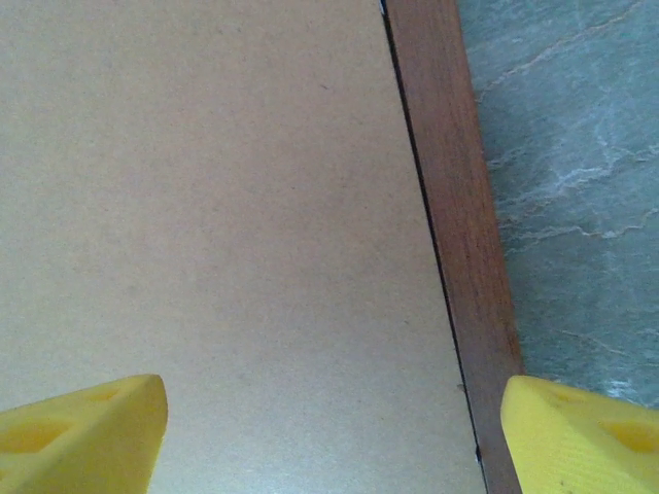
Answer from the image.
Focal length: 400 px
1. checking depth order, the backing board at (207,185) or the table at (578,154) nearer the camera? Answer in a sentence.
It looks like the table is nearer.
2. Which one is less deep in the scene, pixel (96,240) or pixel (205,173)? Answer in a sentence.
Pixel (205,173) is in front.
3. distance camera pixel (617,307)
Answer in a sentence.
The depth is 10.7cm.
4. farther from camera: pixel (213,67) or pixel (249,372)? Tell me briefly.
Pixel (249,372), by depth.
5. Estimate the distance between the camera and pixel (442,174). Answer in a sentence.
I'd say 11.2cm.
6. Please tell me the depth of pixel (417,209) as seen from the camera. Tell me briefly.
Somewhere near 11.8cm.
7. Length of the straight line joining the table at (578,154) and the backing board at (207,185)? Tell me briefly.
Around 11.3cm.
